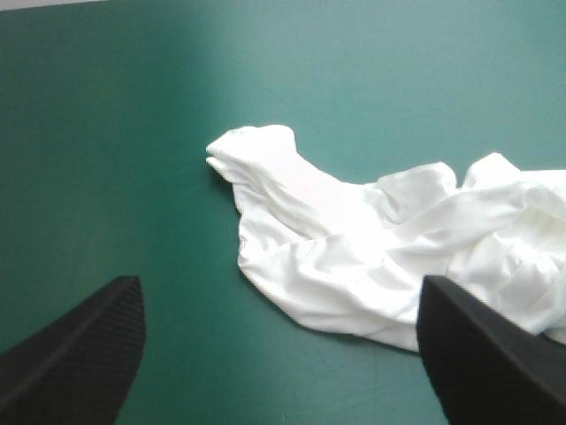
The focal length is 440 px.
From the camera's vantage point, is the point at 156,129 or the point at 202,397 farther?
the point at 156,129

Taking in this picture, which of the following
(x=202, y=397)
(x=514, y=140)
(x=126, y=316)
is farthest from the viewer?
(x=514, y=140)

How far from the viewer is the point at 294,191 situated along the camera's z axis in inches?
15.34

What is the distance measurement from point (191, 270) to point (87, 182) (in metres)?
0.149

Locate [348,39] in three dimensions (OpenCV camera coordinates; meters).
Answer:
(0.087, -0.192, 0.557)

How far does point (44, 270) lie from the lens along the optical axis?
376 mm

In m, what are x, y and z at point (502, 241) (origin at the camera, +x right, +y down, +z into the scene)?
(0.177, 0.040, 0.349)

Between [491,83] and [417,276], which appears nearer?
[417,276]

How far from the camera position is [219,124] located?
47.5cm

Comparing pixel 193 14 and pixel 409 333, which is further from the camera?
pixel 193 14

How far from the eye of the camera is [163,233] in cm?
39.4

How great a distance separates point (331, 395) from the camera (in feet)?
1.020

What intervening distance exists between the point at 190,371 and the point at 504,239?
0.266 metres

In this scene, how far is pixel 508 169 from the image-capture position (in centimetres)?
39.7

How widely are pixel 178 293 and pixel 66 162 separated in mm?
195

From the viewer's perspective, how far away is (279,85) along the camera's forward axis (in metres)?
0.510

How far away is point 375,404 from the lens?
307 mm

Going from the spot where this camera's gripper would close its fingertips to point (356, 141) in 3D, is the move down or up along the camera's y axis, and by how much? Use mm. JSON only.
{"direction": "up", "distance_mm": 83}

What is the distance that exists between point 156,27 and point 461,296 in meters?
0.574

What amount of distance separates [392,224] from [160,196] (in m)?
0.217

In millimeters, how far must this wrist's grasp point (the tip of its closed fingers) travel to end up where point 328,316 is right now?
230

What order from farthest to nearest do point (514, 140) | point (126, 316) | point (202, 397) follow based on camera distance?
point (514, 140) > point (202, 397) > point (126, 316)

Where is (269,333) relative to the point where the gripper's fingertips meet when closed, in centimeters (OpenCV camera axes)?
(-0.9, 7.9, 21.8)

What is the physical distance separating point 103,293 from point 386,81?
0.462 meters

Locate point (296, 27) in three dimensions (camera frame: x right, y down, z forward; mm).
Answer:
(23, -214, 575)

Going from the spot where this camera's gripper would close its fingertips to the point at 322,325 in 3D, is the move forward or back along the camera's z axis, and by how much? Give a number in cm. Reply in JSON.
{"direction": "forward", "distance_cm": 21.6}

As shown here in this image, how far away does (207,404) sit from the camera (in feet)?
1.018
